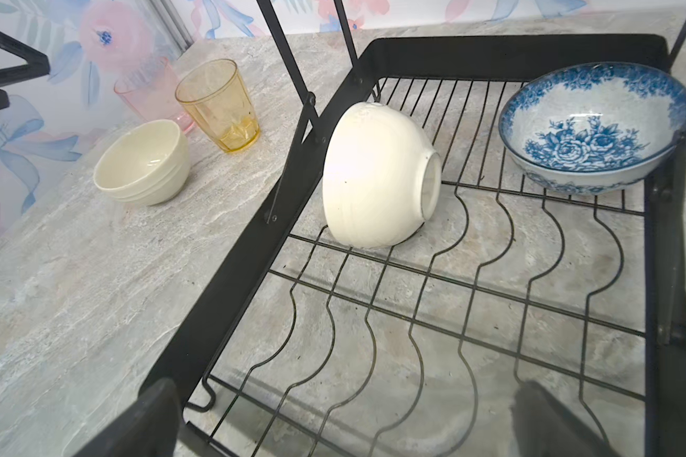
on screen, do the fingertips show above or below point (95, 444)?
above
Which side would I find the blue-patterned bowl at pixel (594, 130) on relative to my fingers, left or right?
right
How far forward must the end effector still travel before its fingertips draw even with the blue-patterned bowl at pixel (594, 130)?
22 centimeters
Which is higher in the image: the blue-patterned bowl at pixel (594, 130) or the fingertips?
the blue-patterned bowl at pixel (594, 130)
